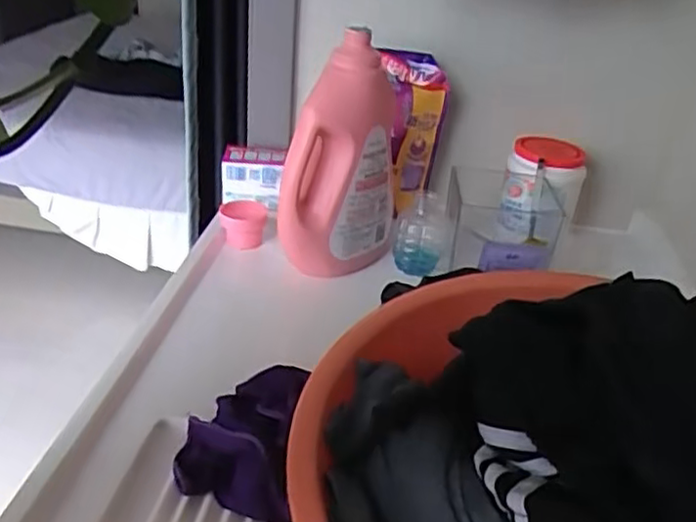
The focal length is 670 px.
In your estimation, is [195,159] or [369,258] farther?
[195,159]

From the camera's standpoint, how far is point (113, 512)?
1.901 feet

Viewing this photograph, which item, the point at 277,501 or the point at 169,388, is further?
the point at 169,388

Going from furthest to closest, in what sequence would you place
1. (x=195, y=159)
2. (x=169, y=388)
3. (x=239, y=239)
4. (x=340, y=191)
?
(x=195, y=159) → (x=169, y=388) → (x=239, y=239) → (x=340, y=191)

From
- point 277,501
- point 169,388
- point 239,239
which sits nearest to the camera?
point 277,501

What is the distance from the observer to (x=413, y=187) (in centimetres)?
88.0

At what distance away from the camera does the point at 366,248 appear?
0.782 meters

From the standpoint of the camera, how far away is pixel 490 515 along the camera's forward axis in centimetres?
36.1

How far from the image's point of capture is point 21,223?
2.091 metres

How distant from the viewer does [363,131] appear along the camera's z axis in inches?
27.93

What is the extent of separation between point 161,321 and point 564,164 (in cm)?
61.3

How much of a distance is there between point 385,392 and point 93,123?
1734mm

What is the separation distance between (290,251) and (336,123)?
6.17 inches

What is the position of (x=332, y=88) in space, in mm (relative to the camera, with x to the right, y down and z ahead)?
(-15, -175, 674)

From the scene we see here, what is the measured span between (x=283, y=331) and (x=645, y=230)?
1.746 ft

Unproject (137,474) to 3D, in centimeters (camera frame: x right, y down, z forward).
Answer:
(-18.2, 18.5, 57.6)

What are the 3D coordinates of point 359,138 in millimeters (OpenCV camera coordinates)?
(12, -131, 709)

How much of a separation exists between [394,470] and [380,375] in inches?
3.28

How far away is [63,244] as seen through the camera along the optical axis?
7.155ft

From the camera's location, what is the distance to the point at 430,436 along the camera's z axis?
1.354ft

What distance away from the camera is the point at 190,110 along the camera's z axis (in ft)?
4.084

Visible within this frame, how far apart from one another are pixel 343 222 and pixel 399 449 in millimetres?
372

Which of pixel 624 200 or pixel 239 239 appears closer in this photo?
pixel 239 239
